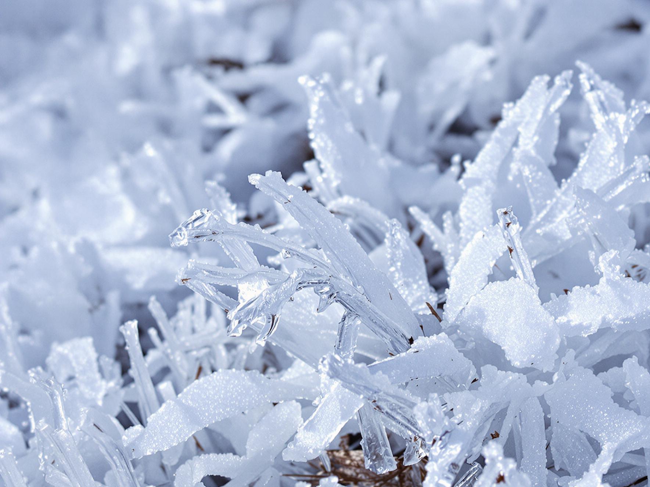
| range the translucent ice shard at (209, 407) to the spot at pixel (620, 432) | 7.4 cm. |
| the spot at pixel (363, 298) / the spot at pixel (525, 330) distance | 3.0 cm. |
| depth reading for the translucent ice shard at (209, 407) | 20.6 cm. |
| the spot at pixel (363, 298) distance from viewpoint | 20.2 cm. |
